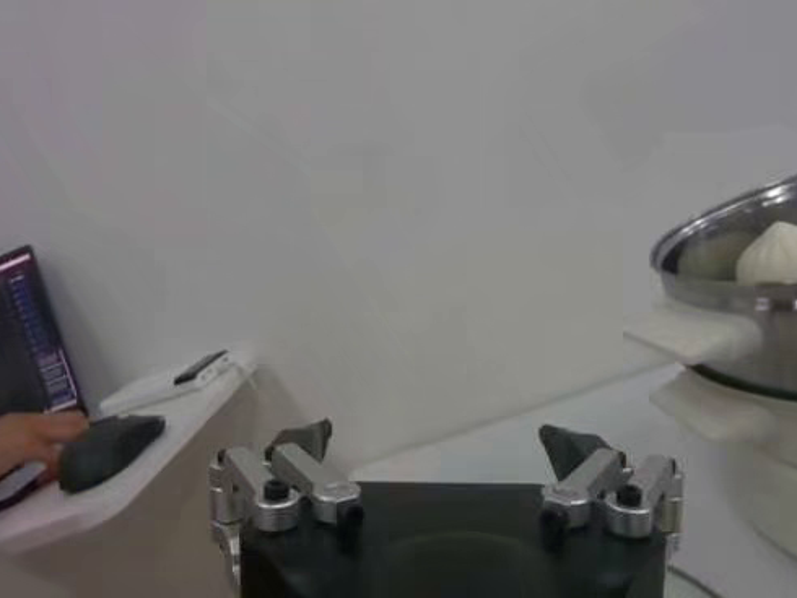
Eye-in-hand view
1. Whats the length of the handle at pixel <727, 418>
(in cm)
8.1
